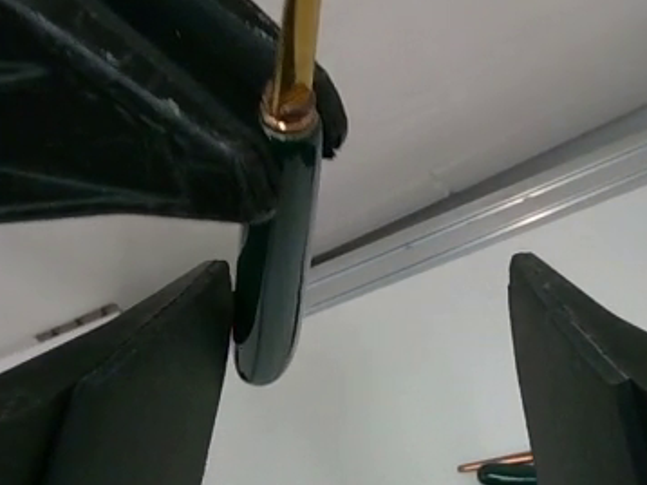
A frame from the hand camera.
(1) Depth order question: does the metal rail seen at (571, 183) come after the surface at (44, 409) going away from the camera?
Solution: yes
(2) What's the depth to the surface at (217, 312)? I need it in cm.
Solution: 13.9 cm
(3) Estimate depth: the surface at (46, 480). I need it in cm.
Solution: 7.5 cm
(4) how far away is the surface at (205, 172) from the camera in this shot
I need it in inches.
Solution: 4.1 in
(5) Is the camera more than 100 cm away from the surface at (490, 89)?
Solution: no
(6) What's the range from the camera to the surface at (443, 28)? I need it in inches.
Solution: 24.8 in
